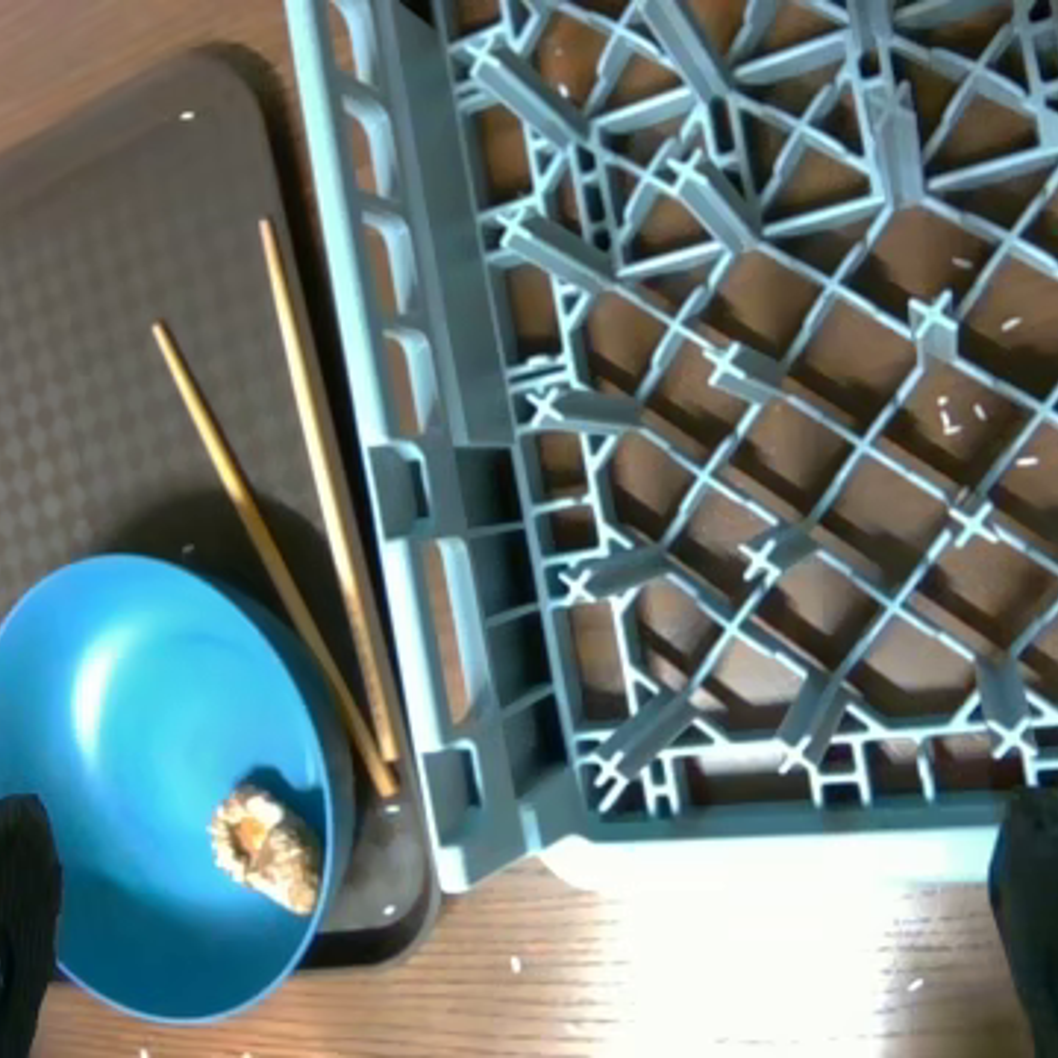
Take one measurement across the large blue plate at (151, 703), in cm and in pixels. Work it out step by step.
Real span ~ 19.7 cm
Edges: (70, 568), (269, 988)
Apparent span = sqrt((269 - 70)**2 + (988 - 568)**2) = 465 px
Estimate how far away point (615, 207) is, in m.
0.345
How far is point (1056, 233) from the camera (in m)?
0.294
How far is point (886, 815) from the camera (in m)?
0.315
